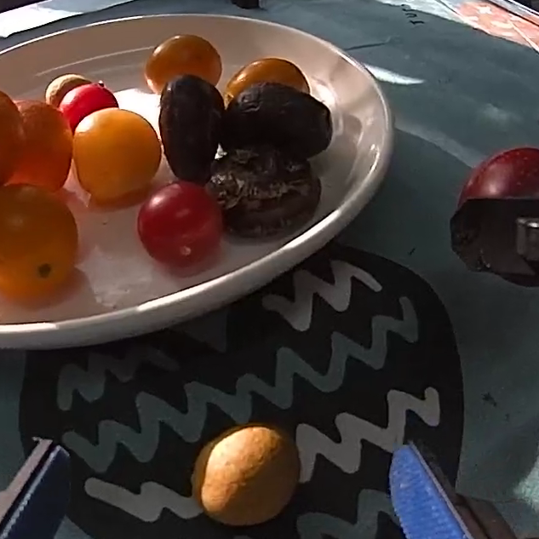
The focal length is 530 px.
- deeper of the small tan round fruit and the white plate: the white plate
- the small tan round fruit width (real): 26 millimeters
